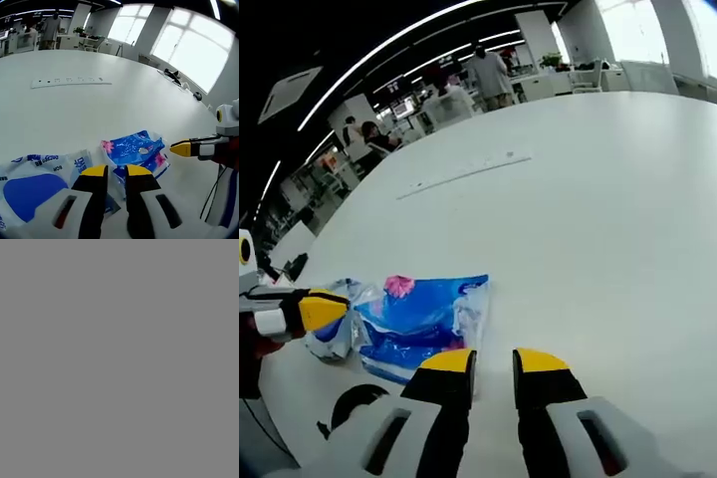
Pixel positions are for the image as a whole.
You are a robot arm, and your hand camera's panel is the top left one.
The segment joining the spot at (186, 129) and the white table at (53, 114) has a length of 454 mm.
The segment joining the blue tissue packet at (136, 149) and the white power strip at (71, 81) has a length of 288 mm.
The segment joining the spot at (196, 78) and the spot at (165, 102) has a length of 2079 mm.
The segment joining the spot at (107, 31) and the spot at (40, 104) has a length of 4931 mm.
